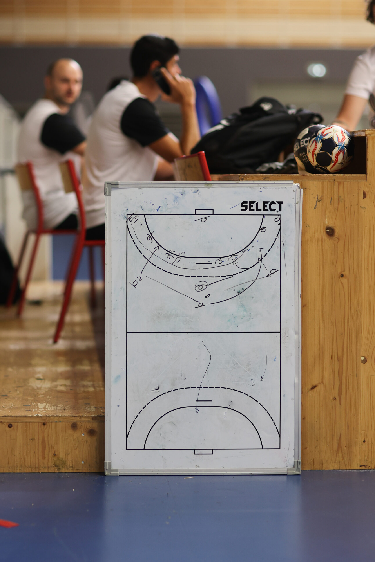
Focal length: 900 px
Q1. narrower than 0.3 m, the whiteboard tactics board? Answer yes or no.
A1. no

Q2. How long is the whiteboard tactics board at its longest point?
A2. roughly 0.91 m

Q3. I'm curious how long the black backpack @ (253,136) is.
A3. roughly 0.51 m

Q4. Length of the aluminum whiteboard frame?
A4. roughly 0.91 m

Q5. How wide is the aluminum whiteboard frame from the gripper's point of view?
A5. roughly 0.61 m

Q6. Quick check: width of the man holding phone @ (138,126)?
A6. roughly 0.46 m

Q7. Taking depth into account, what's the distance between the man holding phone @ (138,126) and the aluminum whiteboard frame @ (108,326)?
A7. roughly 1.35 m

